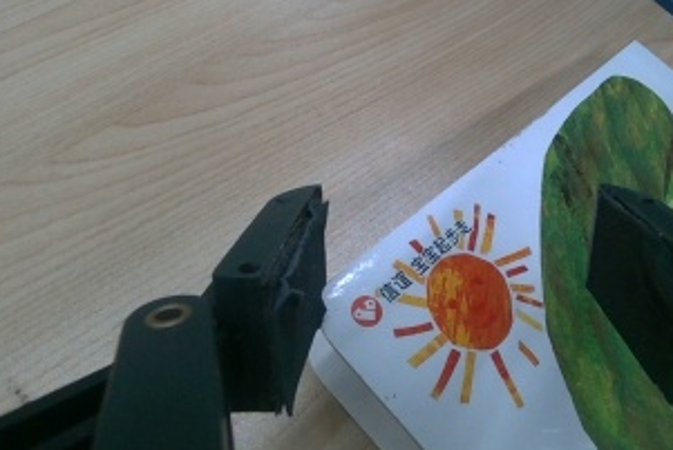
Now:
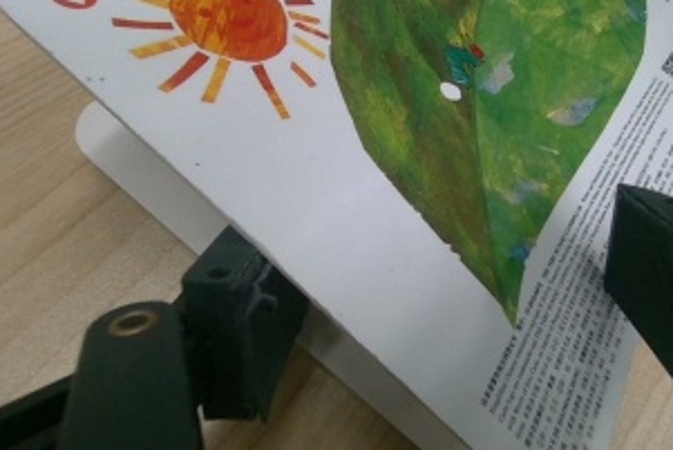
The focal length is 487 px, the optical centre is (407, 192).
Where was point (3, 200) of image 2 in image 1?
hidden
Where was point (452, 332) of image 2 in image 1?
out of view
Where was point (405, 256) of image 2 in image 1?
out of view
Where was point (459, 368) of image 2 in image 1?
out of view
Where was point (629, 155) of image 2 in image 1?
out of view
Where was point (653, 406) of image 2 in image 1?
out of view
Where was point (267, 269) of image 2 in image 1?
on the gripper
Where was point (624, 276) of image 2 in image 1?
on the gripper
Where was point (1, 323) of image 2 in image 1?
out of view
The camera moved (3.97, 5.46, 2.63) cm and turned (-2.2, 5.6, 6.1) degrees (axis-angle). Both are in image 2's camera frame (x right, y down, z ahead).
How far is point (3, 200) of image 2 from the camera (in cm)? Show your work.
In image 1: hidden, so can't triangulate
Depth by eye ≈ 11.0 cm
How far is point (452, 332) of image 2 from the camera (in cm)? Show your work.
In image 1: out of view, so can't triangulate
Depth by eye ≈ 7.8 cm
